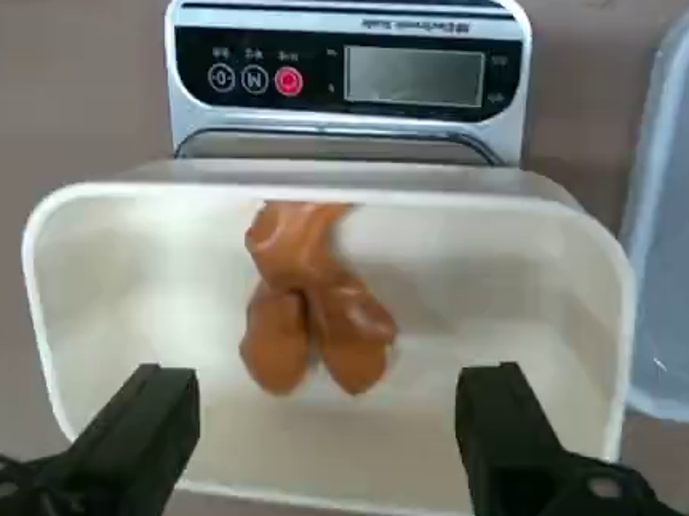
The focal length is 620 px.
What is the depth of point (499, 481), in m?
0.10
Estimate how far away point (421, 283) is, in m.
0.26
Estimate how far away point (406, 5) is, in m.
0.24
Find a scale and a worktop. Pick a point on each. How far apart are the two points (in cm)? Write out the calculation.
Scale: at (347, 72), depth ≈ 24.6 cm
Worktop: at (0, 2), depth ≈ 27.7 cm
Difference across the image ≈ 16.2 cm
Depth difference = 27.7 - 24.6 = 3.1 cm
Total distance = √(difference across the image² + depth difference²) = √(16.2² + 3.1²) = 16.5 cm
